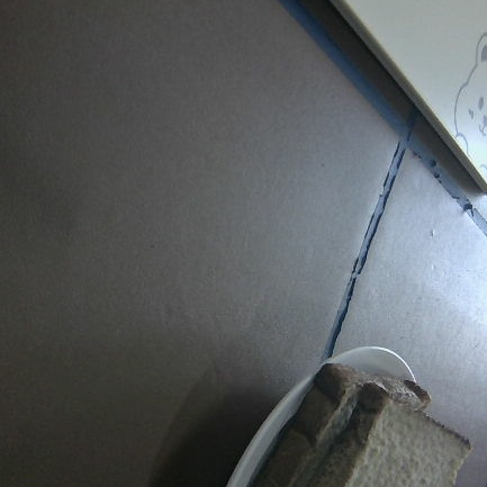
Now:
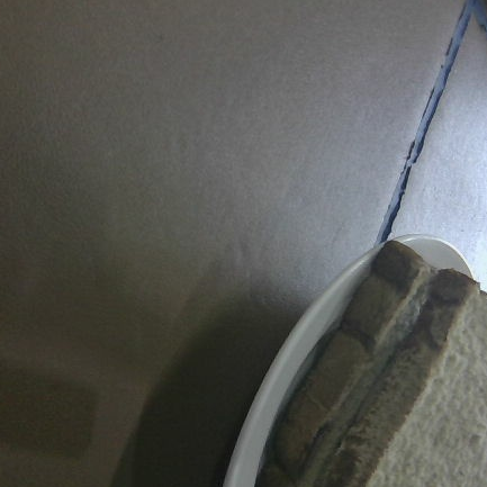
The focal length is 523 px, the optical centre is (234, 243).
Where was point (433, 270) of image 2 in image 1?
[360, 384]
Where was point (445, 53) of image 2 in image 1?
[383, 184]
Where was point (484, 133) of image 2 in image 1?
[423, 233]
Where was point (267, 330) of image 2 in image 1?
[239, 424]
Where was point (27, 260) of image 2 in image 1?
[66, 412]
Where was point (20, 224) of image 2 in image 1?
[61, 390]
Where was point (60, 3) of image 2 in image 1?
[84, 245]
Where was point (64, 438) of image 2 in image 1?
out of view
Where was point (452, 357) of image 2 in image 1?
[374, 449]
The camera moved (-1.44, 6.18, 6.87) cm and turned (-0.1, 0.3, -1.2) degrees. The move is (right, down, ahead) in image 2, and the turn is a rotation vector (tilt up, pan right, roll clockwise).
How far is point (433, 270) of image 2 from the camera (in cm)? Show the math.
Same point in image 1: (360, 384)
Lens distortion: small
With the camera's turn undone = (360, 384) rotated by (0.1, -0.3, 1.2) degrees = (354, 385)
Parallax in y = 385 − 270 = 115 px
Pixels from centre = 385 − 243 = 142 px
Depth = (focal length × move down − pixels from centre × move ahead) ÷ parallax = (523 × 6.18 − 142 × 6.87) ÷ 115 = (3232.14 − 975.54) ÷ 115 = 2256.6 ÷ 115 = 19.6 cm
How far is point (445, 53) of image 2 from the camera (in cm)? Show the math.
Same point in image 1: (383, 184)
Lens distortion: small
With the camera's turn undone = (383, 184) rotated by (0.1, -0.3, 1.2) degrees = (381, 186)
Parallax in y = 186 − 53 = 133 px
Pixels from centre = 186 − 243 = -57 px
Depth = (focal length × move down − pixels from centre × move ahead) ÷ parallax = (523 × 6.18 − (-57) × 6.87) ÷ 133 = (3232.14 − (-391.59)) ÷ 133 = 3623.73 ÷ 133 = 27.2 cm
